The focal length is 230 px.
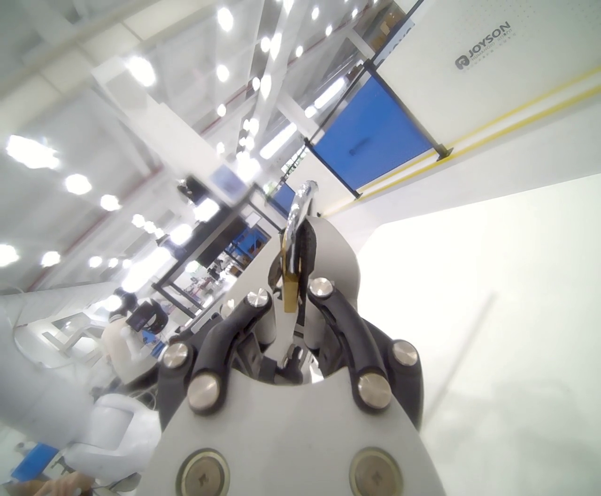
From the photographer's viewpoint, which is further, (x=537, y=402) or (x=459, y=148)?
(x=459, y=148)

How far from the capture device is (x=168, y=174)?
16.911ft

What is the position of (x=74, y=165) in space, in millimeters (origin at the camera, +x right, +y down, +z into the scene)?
(-3657, -1199, 3405)

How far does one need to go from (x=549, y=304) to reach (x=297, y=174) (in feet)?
12.827

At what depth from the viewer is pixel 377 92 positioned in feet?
7.027

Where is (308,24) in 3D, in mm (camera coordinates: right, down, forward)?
(166, -4581, 4593)

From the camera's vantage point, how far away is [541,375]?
0.703 feet

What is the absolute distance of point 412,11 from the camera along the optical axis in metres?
1.503

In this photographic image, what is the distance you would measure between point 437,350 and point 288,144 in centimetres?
641.0

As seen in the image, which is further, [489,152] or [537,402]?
[489,152]

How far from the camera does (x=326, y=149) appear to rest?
3.072m

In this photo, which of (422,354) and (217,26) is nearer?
(422,354)

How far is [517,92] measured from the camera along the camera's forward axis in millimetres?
1520

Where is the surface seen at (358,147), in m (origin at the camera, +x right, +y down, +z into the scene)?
(0.715, -1.128, 2.782)

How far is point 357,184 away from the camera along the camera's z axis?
10.940ft

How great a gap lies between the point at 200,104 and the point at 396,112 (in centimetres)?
395.5

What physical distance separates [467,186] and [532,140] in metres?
0.452

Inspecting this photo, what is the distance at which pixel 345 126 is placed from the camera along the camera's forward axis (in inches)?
103.58

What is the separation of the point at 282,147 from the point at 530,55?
5.329 meters

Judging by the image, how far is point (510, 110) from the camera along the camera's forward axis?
1636mm

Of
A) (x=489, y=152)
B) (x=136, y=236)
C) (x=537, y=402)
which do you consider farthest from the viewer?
(x=136, y=236)

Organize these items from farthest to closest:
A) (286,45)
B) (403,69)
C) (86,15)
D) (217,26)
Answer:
1. (286,45)
2. (217,26)
3. (86,15)
4. (403,69)

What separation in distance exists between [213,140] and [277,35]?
252.7 cm
